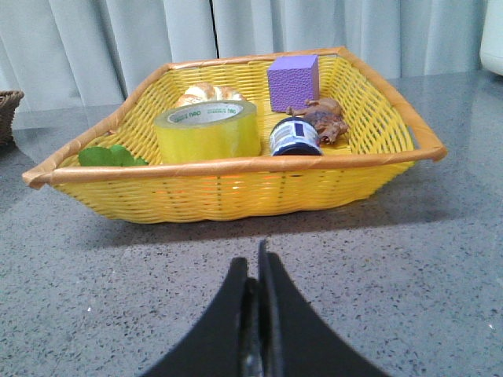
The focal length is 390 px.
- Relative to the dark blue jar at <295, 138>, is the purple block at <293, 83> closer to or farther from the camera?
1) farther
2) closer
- 1
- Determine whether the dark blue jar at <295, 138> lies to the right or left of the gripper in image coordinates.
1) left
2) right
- 2
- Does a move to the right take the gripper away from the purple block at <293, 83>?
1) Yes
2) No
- 2
